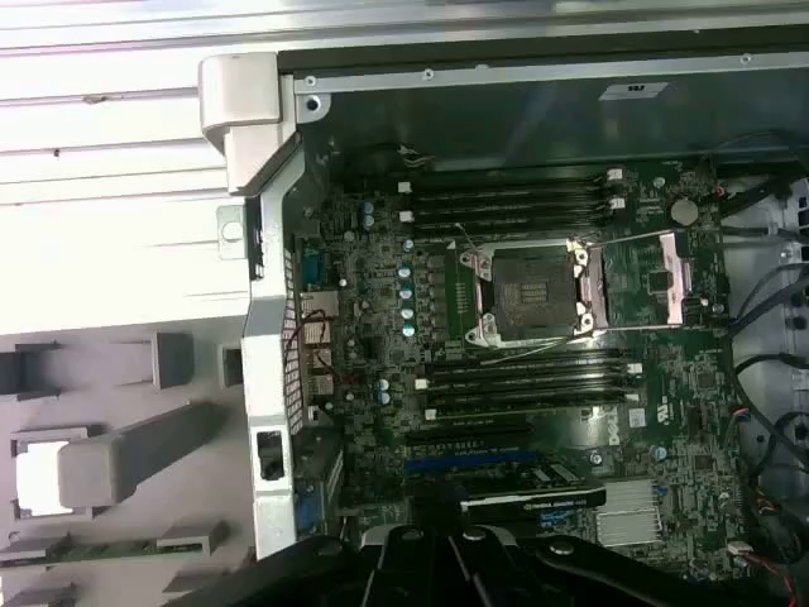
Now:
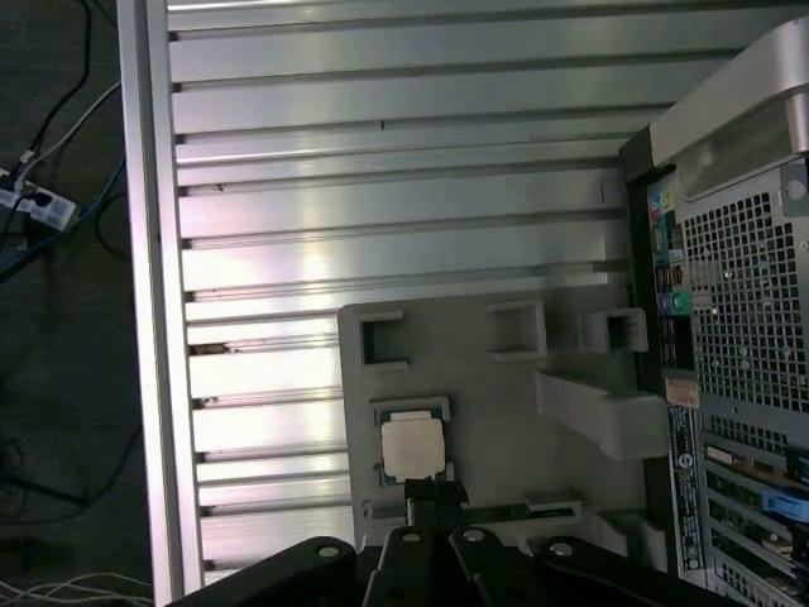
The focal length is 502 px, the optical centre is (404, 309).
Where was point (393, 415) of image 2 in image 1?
[30, 446]
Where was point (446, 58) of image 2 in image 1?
[112, 88]
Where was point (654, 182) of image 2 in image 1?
hidden
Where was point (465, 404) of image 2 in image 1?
hidden
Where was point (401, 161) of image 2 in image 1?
[64, 191]
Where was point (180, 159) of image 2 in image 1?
out of view
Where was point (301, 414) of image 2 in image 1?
out of view
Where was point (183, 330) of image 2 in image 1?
out of view
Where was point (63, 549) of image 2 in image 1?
out of view
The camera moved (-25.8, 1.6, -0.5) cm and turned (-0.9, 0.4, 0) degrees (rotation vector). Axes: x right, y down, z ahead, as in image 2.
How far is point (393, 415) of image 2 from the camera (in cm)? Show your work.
Match in image 1: (30, 446)
Lens distortion: small
With the camera's turn undone = (30, 446) rotated by (0.9, -0.4, 0) degrees = (26, 438)
Disparity in x = 26 - 393 = -367 px
Pixels from centre = 26 - 404 = -378 px
Depth = (focal length × move right - pixels from centre × move ahead) / disparity = (502 × (-25.8) - (-378) × (-0.5)) / (-367) = (-12951.6 - 189) / (-367) = -13140.6 / (-367) = 35.8 cm
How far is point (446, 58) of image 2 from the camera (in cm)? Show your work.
Match in image 1: (112, 88)
Lens distortion: small
With the camera's turn undone = (112, 88) rotated by (0.9, -0.4, 0) degrees = (105, 78)
Disparity in x = 105 - 446 = -341 px
Pixels from centre = 105 - 404 = -299 px
Depth = (focal length × move right - pixels from centre × move ahead) / disparity = (502 × (-25.8) - (-299) × (-0.5)) / (-341) = (-12951.6 - 149.5) / (-341) = -13101.1 / (-341) = 38.4 cm
